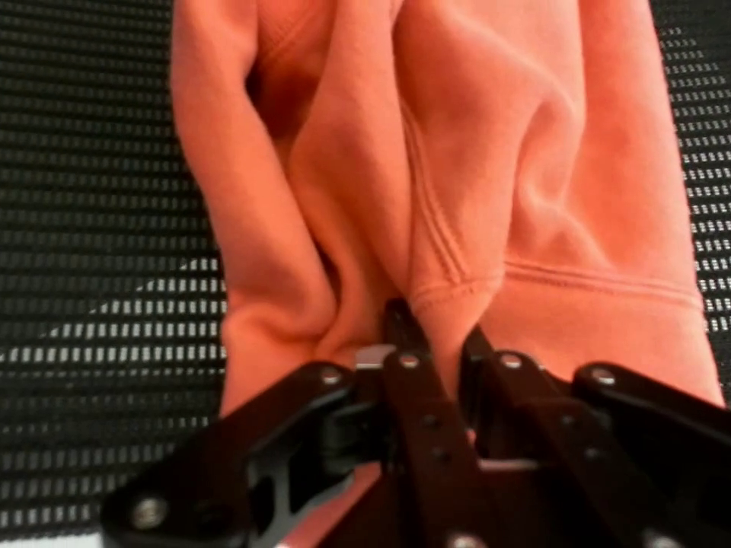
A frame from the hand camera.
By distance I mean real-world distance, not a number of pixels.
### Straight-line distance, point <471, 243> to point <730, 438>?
68 millimetres.

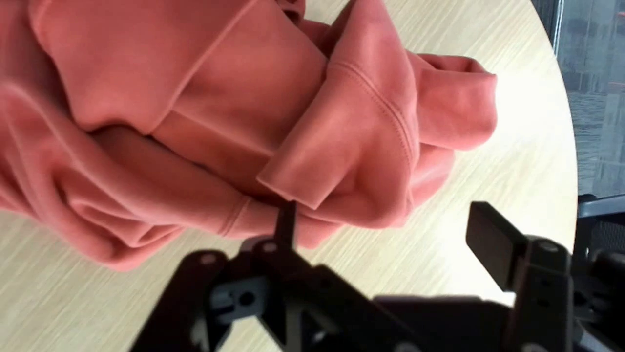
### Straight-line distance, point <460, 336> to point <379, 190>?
134 millimetres.

